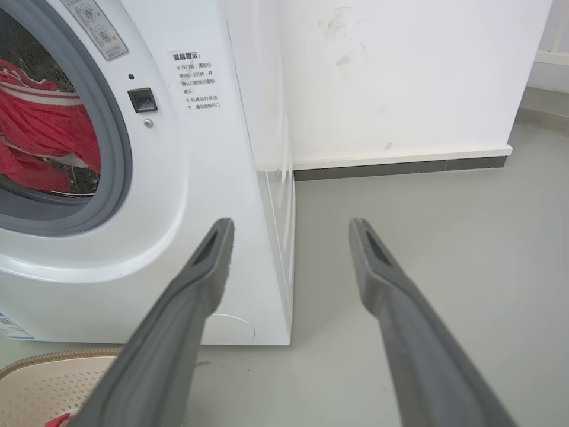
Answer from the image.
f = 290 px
<question>Find the distance between the point at x=496, y=183 and the camera.
a. 532 mm
b. 857 mm
c. 1383 mm</question>
<answer>b</answer>
<question>Camera-to-point at x=350, y=76 range?
a. 1353 mm
b. 454 mm
c. 783 mm
d. 2337 mm</question>
<answer>c</answer>
<question>Tell me if the point at x=211, y=97 is farther away than the point at x=349, y=63.
a. Yes
b. No</question>
<answer>b</answer>
<question>From the camera, how far is the point at x=113, y=172?
a. 188 mm
b. 107 mm
c. 580 mm
d. 330 mm</question>
<answer>d</answer>
